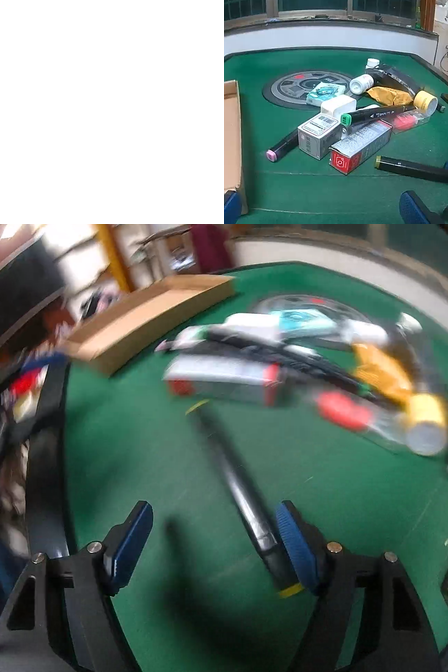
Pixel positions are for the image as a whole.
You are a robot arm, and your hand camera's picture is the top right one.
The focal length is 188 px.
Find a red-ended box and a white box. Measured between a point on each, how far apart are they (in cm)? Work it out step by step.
Red-ended box: pixel (361, 146), depth ≈ 20.4 cm
White box: pixel (316, 134), depth ≈ 21.1 cm
Offset in the image plane ≈ 5.1 cm
Depth offset = 21.1 - 20.4 = 0.7 cm
Straight-line distance = √(offset in the image plane² + depth offset²) = √(5.1² + 0.7²) = 5.1 cm
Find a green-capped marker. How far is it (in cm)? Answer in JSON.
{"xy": [376, 114], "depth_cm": 23.7}
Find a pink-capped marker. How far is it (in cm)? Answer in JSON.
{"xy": [281, 146], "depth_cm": 22.4}
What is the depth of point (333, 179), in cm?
19.7
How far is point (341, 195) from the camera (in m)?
0.181
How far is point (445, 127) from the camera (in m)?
0.275
